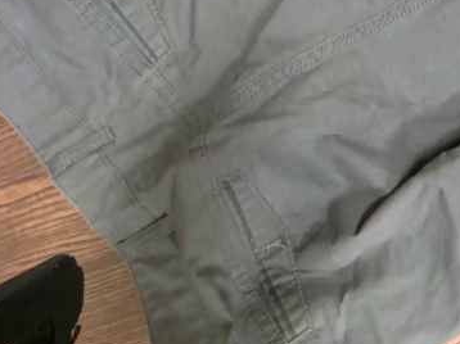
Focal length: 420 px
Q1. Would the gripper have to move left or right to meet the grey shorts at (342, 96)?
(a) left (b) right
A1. b

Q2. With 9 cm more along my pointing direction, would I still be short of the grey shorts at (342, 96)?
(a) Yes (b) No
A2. a

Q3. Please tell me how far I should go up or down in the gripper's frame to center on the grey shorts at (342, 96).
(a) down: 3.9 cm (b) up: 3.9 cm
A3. a

